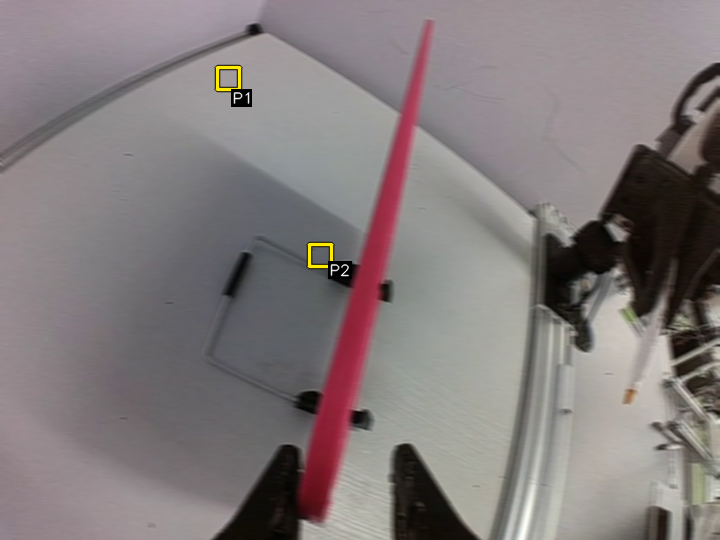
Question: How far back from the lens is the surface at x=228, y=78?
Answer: Approx. 22.4 inches

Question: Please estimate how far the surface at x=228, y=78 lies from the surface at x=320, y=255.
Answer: Approx. 14.2 inches

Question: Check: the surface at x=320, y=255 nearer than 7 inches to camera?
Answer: No

